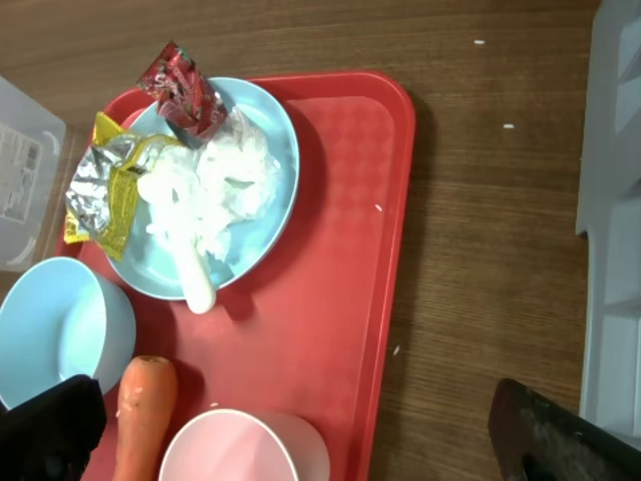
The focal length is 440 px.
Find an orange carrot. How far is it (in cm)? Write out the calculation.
Location: (150, 380)
Edges: (117, 416), (168, 422)
Apparent size = √((168 - 117)² + (422 - 416)²) = 51 px
Real size ≈ 3.3 cm
Depth = focal length · real size / apparent size = 440 · 3.3 / 51 = 28.5 cm
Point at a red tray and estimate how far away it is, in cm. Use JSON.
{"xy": [283, 352], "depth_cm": 29.6}
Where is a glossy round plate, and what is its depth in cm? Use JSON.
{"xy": [146, 266], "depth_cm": 35.4}
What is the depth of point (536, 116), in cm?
27.8
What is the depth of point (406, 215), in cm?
29.2
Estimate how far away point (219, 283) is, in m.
0.319
